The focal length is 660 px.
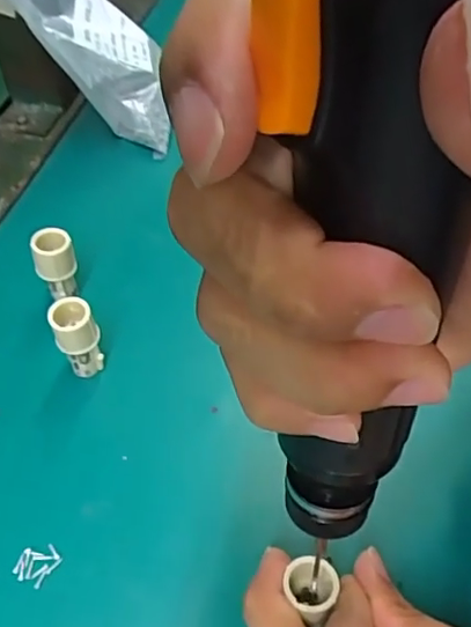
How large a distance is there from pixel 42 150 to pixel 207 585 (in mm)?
306

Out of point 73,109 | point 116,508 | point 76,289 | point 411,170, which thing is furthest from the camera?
point 73,109

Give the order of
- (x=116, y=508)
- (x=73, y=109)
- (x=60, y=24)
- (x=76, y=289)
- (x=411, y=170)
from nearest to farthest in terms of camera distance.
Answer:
(x=411, y=170) → (x=116, y=508) → (x=76, y=289) → (x=60, y=24) → (x=73, y=109)

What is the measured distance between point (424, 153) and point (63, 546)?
0.729 feet

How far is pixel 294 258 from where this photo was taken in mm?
109

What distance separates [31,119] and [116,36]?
0.080 meters

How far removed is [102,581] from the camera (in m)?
0.255

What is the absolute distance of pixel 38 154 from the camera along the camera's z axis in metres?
0.438

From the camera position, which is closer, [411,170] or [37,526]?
[411,170]

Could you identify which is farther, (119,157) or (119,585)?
(119,157)

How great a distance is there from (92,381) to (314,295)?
0.749ft

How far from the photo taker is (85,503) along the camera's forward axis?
0.275m

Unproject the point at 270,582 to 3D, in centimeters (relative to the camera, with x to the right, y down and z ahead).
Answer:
(1.2, 9.0, 21.6)

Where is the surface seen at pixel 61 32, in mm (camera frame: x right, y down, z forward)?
(-104, -168, 408)

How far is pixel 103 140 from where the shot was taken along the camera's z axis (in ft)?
1.472

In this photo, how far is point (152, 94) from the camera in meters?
0.429

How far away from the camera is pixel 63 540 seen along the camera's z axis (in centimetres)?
26.5

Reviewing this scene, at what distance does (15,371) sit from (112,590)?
0.403 feet

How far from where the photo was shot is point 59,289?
0.342 meters

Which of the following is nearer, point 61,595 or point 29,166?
point 61,595

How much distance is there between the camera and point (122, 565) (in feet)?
0.852

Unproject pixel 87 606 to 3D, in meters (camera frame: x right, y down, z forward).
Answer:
(-0.057, 0.113, 0.249)

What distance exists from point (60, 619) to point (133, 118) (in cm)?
31.1
